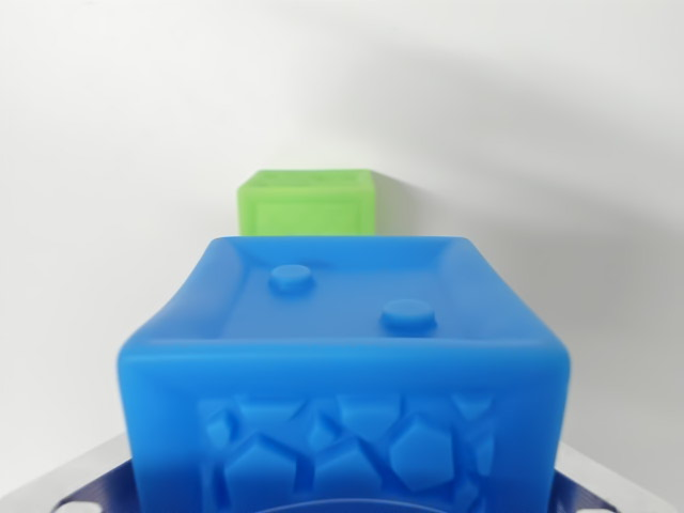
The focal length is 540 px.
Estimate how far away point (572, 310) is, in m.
0.275
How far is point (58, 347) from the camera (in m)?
0.282
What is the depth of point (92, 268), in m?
0.270
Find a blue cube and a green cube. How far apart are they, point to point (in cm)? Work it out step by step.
Blue cube: pixel (312, 368), depth ≈ 7.1 cm
Green cube: pixel (331, 202), depth ≈ 21.0 cm
Offset across the image ≈ 3.6 cm
Depth offset = 21.0 − 7.1 = 13.9 cm
Distance = √(offset across the image² + depth offset²) = √(3.6² + 13.9²) = 14.4 cm
